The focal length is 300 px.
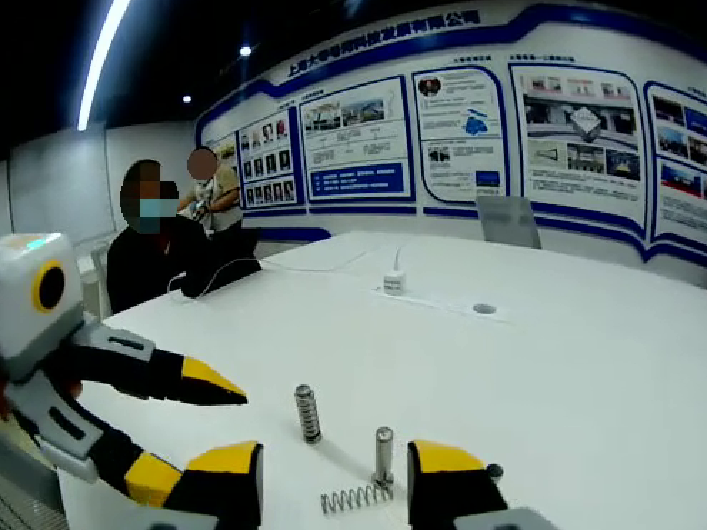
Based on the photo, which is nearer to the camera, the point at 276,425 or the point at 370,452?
the point at 370,452

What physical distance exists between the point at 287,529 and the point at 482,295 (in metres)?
0.502

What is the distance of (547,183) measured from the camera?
168.9cm

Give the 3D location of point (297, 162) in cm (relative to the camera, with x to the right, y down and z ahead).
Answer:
(-57.0, -109.8, 301.4)

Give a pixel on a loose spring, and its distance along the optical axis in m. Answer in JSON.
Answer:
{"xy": [353, 497], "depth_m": 0.168}

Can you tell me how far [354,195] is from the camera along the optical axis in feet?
8.930

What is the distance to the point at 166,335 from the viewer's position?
44.8 cm

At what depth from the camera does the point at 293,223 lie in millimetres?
3322

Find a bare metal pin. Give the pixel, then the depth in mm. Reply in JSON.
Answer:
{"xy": [383, 453], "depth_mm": 166}

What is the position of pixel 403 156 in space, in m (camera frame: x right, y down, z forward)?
(0.407, -0.886, 2.310)

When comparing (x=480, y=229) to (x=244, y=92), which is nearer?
(x=480, y=229)

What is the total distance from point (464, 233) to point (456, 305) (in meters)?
1.861

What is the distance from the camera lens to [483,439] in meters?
0.211

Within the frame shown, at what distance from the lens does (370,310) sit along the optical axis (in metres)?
0.497

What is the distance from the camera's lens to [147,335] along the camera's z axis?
450 millimetres

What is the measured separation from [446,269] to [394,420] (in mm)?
510

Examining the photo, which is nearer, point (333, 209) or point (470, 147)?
point (470, 147)

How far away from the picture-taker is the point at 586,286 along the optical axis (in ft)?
1.769

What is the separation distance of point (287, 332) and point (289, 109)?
3.073 meters
